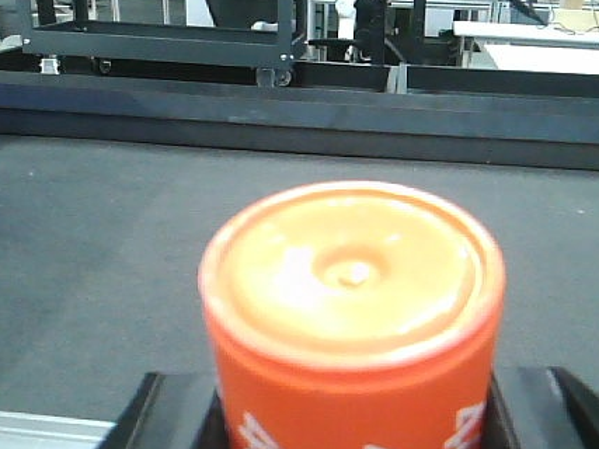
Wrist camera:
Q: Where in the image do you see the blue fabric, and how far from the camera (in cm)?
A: I don't see any blue fabric in this image.
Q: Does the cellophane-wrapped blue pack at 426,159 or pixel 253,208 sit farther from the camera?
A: I can't spot any cellophane-wrapped blue pack.
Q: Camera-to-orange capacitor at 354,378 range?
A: Roughly 8.4 cm.
